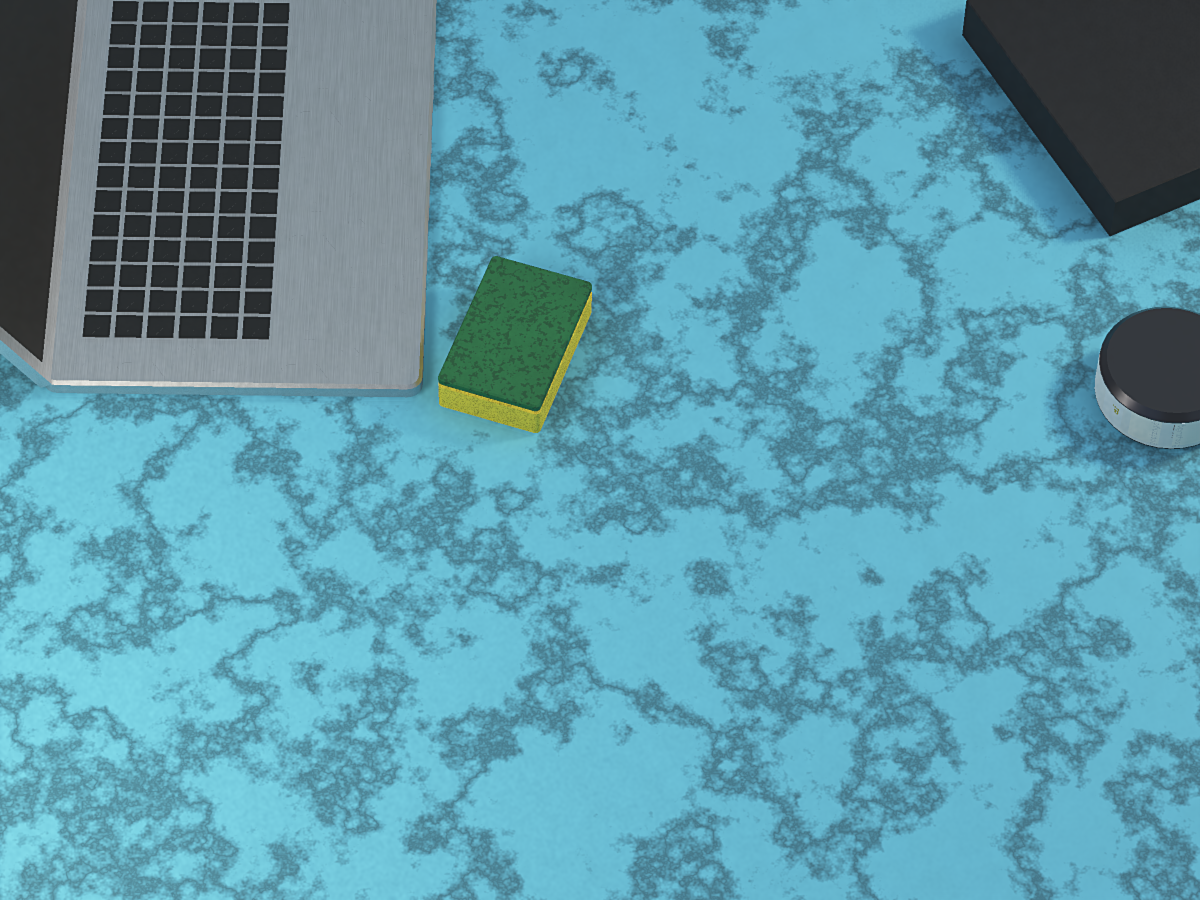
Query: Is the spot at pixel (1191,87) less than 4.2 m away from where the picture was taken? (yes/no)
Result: yes
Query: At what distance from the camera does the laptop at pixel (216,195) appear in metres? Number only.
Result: 2.73
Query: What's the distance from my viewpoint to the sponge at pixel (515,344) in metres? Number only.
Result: 2.65
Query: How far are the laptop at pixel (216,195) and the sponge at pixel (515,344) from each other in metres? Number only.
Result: 0.22
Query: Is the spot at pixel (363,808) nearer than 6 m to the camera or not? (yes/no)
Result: yes
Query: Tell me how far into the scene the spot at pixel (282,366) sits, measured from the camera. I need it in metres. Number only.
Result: 2.66
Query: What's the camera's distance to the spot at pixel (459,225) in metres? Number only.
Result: 2.73
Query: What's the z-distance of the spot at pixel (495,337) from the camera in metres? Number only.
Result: 2.65
